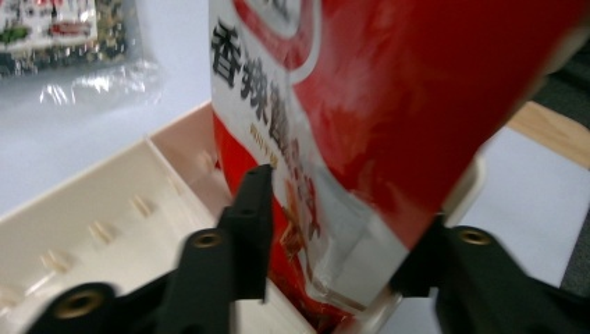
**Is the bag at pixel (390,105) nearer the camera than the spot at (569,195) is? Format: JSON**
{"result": true}

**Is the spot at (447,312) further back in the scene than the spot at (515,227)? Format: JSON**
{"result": false}

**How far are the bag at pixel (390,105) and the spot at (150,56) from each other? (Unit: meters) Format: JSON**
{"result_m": 0.293}

